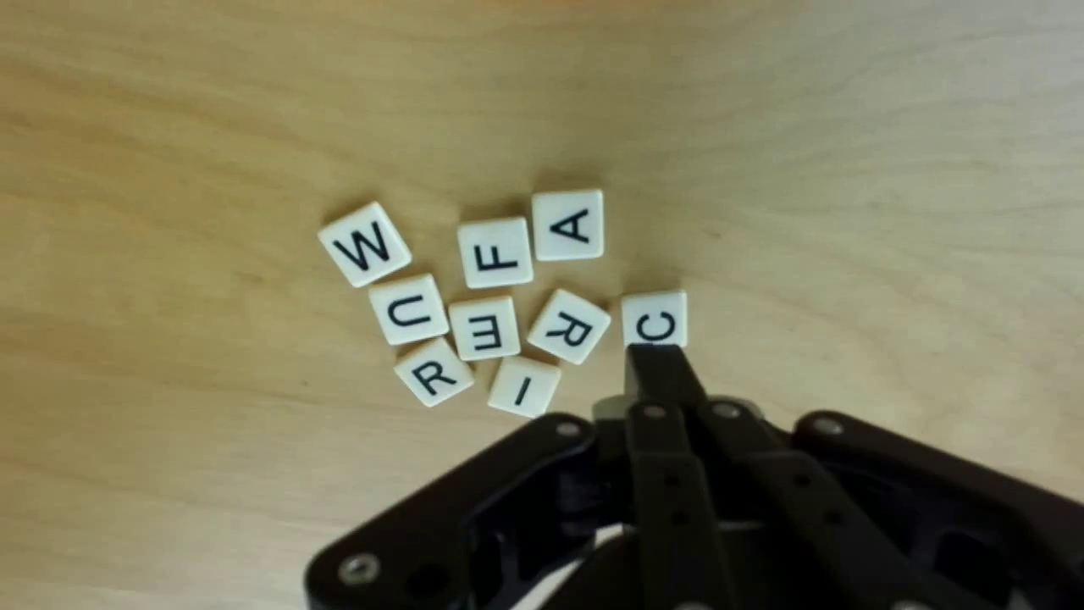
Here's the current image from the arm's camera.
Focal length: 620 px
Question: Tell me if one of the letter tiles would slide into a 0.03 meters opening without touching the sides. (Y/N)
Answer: Y

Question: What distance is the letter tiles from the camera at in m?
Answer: roughly 0.179 meters

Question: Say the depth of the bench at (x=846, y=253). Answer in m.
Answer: roughly 0.177 meters

